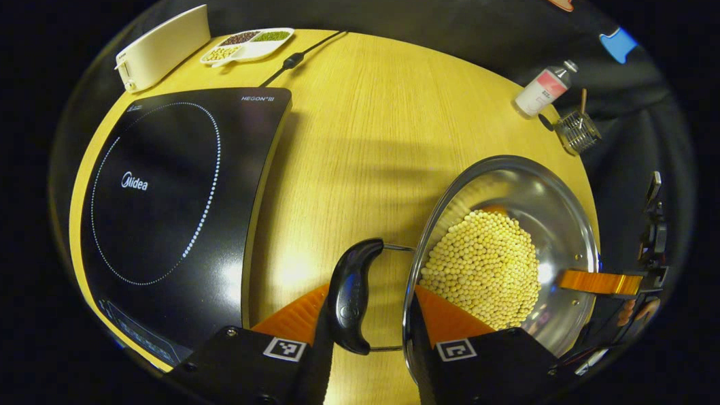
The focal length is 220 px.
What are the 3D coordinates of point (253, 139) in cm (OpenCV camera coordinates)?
(-8.5, -5.5, 15.0)

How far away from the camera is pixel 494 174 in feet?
0.534

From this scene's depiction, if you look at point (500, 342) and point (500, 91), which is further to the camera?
point (500, 91)

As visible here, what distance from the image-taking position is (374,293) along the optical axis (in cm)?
17.0

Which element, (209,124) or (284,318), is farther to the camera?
(209,124)

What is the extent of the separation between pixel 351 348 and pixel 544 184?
0.774ft

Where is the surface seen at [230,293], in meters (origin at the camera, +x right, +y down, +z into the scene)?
(-0.089, 0.070, 0.116)

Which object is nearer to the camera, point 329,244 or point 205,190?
point 205,190

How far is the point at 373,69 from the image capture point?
0.271 m

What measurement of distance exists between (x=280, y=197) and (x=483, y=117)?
12.31 inches

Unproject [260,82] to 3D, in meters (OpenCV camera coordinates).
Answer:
(-0.139, -0.184, 0.233)

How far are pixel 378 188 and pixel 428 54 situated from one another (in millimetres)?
357

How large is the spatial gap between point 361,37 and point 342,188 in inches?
14.41

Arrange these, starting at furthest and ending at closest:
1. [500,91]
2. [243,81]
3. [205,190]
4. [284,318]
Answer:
[500,91], [243,81], [205,190], [284,318]

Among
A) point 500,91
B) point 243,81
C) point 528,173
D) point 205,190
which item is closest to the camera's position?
point 205,190

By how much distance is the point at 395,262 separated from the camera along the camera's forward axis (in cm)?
18.3

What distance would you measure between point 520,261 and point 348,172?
0.714 ft

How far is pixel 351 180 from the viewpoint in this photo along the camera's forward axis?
20.4 centimetres

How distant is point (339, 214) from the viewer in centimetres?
19.2

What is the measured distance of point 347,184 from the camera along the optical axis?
0.202 m

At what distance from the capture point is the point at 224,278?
119 millimetres

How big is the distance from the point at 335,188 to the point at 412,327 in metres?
0.145

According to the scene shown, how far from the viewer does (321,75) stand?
25.0 cm
